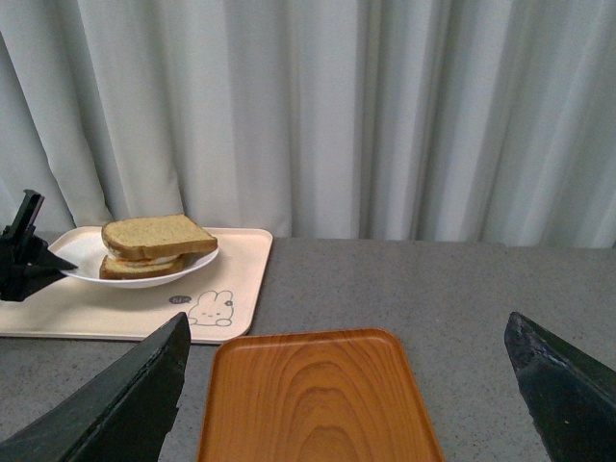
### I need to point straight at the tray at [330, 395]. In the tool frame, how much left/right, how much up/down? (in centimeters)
right: 1.5 centimeters, then down: 27.9 centimeters

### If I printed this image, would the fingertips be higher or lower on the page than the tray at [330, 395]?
higher

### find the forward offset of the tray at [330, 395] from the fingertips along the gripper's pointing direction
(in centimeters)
19.0 centimeters

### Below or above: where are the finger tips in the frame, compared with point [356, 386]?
above

